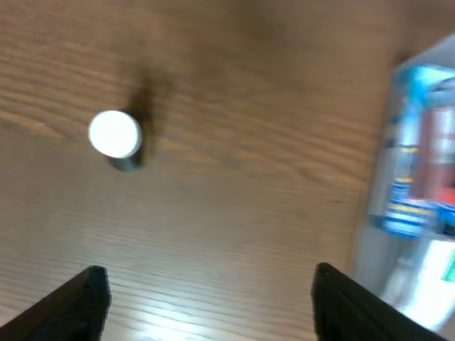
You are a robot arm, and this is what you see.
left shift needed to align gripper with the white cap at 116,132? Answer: Yes
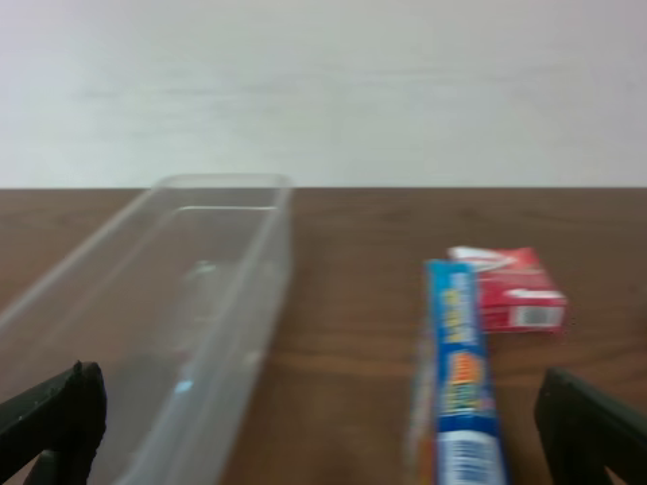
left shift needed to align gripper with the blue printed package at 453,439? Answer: No
